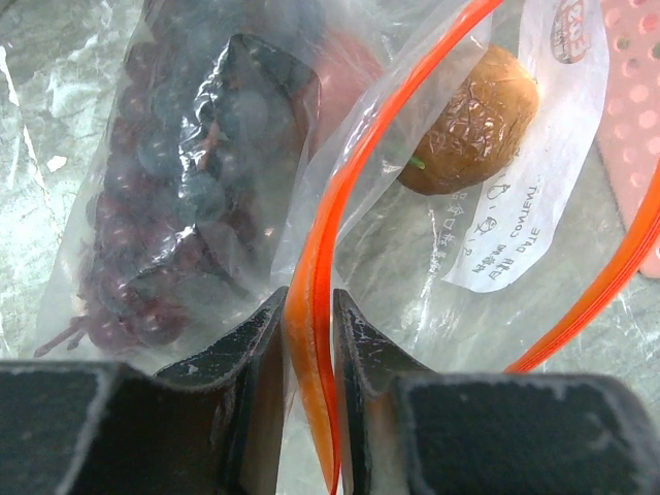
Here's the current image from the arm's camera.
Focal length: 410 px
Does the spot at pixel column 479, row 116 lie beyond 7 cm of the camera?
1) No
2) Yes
2
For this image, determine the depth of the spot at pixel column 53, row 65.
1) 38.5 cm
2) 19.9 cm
2
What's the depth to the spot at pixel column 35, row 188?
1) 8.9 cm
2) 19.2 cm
2
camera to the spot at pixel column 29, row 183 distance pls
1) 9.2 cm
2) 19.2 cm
2
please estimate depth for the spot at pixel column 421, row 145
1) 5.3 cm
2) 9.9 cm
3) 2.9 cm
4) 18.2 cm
4
